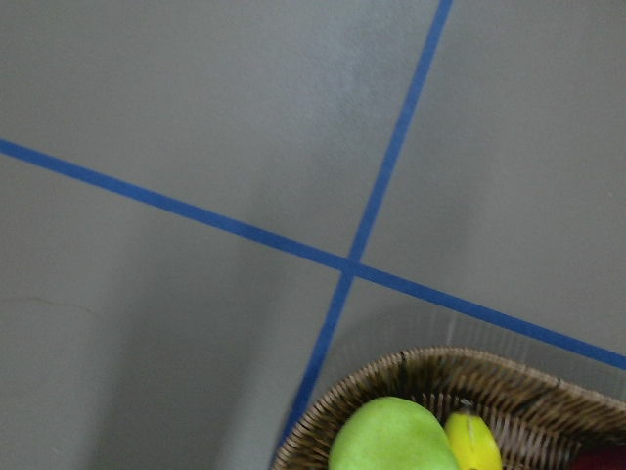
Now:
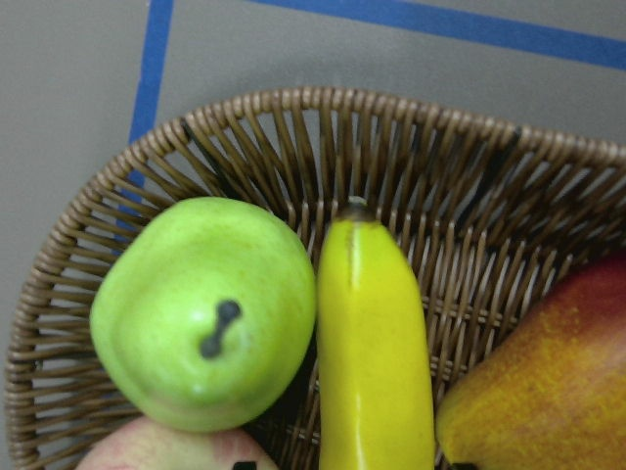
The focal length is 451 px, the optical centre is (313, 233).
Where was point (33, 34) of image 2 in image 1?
[258, 282]
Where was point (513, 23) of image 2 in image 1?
[523, 320]
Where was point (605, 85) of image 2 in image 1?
[566, 358]
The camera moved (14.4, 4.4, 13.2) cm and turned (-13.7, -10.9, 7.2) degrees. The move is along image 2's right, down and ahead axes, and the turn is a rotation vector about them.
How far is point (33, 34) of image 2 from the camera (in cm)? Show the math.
Same point in image 1: (258, 282)
Lens distortion: small
Without the rotation = (258, 282) rotated by (13.7, 10.9, -7.2) degrees = (344, 175)
Disparity in x = 344 − 33 = 311 px
Pixels from centre = 344 − 313 = 31 px
Depth = (focal length × move right − pixels from centre × move ahead) / disparity = (451 × 14.4 − 31 × 13.2) / 311 = (6494.4 − 409.2) / 311 = 6085.2 / 311 = 19.6 cm
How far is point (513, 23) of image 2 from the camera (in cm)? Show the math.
Same point in image 1: (523, 320)
Lens distortion: small
Without the rotation = (523, 320) rotated by (13.7, 10.9, -7.2) degrees = (640, 179)
Disparity in y = 179 − 23 = 156 px
Pixels from centre = 179 − 233 = -54 px
Depth = (focal length × move down − pixels from centre × move ahead) / disparity = (451 × 4.4 − (-54) × 13.2) / 156 = (1984.4 − (-712.8)) / 156 = 2697.2 / 156 = 17.3 cm
